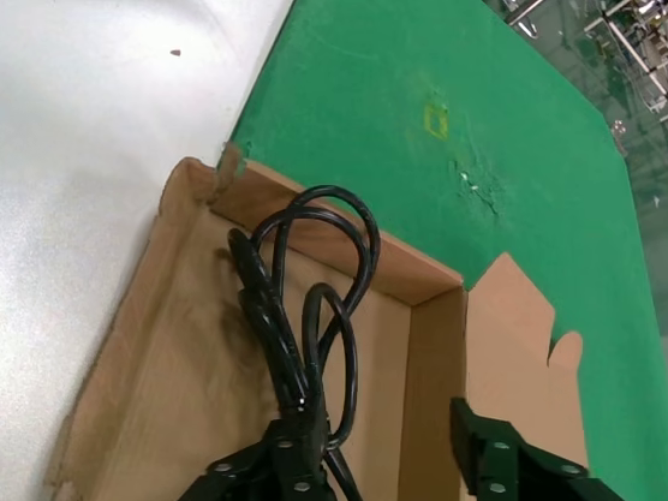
- the spot at pixel 614,115 vs the spot at pixel 48,132 closest: spot at pixel 48,132
- closest to lens, the spot at pixel 582,49 or the spot at pixel 422,363: spot at pixel 422,363
- the spot at pixel 34,102 distance to camera (mm): 265
- range the spot at pixel 48,132 to the spot at pixel 422,363 (mm): 273
- distance the spot at pixel 614,115 to the spot at pixel 540,365 (mm): 3734
